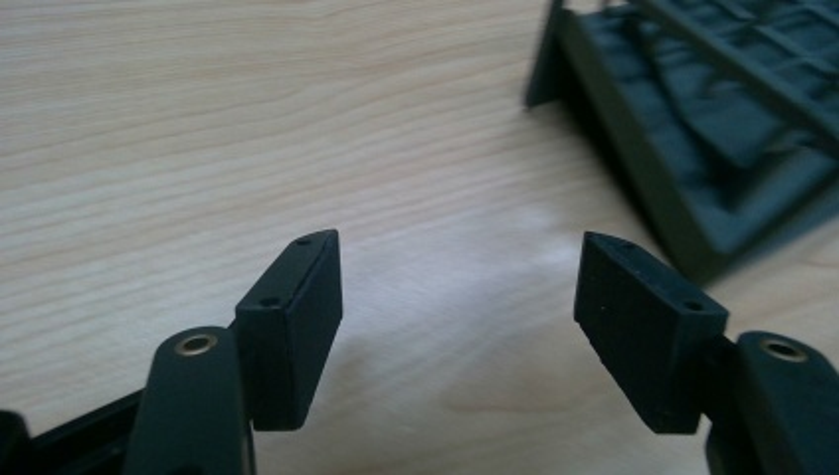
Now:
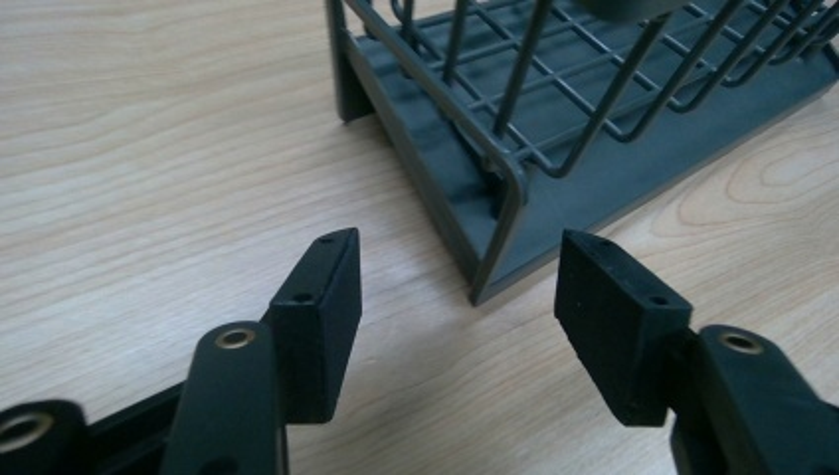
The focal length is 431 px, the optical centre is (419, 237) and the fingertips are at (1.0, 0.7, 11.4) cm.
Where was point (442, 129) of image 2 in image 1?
[662, 113]
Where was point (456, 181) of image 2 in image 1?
[681, 166]
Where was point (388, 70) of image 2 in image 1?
[614, 50]
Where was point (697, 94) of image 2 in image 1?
out of view
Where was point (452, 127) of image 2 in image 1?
[673, 112]
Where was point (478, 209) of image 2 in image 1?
[706, 197]
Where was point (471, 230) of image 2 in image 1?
[704, 218]
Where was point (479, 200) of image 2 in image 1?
[706, 189]
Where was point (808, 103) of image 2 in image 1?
out of view
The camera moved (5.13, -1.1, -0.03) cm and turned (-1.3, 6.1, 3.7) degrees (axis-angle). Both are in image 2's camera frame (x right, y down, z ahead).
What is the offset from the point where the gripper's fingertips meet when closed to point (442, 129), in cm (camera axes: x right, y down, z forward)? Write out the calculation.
Same point in image 1: (662, 113)
Lens distortion: small
Corrected for the turn = (662, 113) rotated by (1.3, -6.1, -3.7) degrees = (598, 96)
Parallax in x = 598 - 442 = 156 px
Pixels from centre = 598 - 419 = 179 px
Depth = (focal length × move right - pixels from centre × move ahead) / parallax = (431 × 5.13 - 179 × (-0.03)) / 156 = (2211.03 - (-5.37)) / 156 = 2216.4 / 156 = 14.2 cm
Right of the camera = (x - centre x) × depth / focal length = (442 - 419) × 14.2 / 431 = 0.8 cm
Down from the camera = (y - centre y) × depth / focal length = (129 - 237) × 14.2 / 431 = -3.6 cm
From the fingertips = (right, down, depth) - fingertips = (0.8, -3.6, 14.2) - (1.0, 0.7, 11.4) = (-0.2, -4.3, 2.8) cm
Between the fingers? no
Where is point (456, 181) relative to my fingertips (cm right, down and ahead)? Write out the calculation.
Same point in image 1: (681, 166)
Lens distortion: small
Corrected for the turn = (681, 166) rotated by (1.3, -6.1, -3.7) degrees = (618, 146)
Parallax in x = 618 - 456 = 162 px
Pixels from centre = 618 - 419 = 199 px
Depth = (focal length × move right - pixels from centre × move ahead) / parallax = (431 × 5.13 - 199 × (-0.03)) / 162 = (2211.03 - (-5.97)) / 162 = 2217 / 162 = 13.7 cm
Right of the camera = (x - centre x) × depth / focal length = (456 - 419) × 13.7 / 431 = 1.2 cm
Down from the camera = (y - centre y) × depth / focal length = (181 - 237) × 13.7 / 431 = -1.8 cm
From the fingertips = (right, down, depth) - fingertips = (1.2, -1.8, 13.7) - (1.0, 0.7, 11.4) = (0.2, -2.5, 2.3) cm
Between the fingers? no
